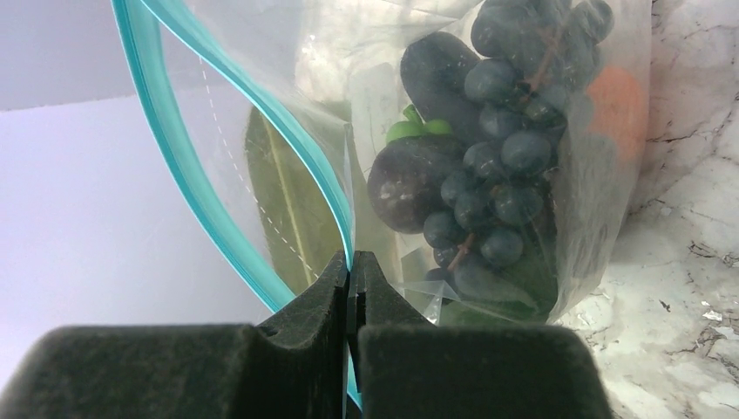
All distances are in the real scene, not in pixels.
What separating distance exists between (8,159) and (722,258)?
1021 mm

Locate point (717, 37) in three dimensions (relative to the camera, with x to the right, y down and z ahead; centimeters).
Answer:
(18.0, -9.1, 19.5)

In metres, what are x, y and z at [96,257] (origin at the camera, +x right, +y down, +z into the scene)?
(-0.518, 0.086, 0.701)

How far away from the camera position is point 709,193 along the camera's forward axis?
0.213 m

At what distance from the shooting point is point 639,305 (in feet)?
0.872

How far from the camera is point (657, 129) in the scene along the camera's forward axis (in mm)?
230

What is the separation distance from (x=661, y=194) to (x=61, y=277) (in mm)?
874

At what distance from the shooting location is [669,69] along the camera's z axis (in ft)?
0.712

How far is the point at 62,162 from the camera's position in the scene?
731mm

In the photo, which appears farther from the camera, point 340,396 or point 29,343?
point 29,343

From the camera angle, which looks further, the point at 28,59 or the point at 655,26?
the point at 28,59

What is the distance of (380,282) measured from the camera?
0.353 feet

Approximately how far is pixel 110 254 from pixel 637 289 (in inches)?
32.18

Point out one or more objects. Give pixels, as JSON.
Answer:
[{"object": "zipper strip", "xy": [305, 157]}, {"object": "dark round fruit", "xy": [405, 188]}]

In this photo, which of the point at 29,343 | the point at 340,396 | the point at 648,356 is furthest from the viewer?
the point at 29,343

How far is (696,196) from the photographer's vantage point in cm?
22.0

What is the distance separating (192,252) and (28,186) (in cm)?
31.6

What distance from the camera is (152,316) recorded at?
0.701 m
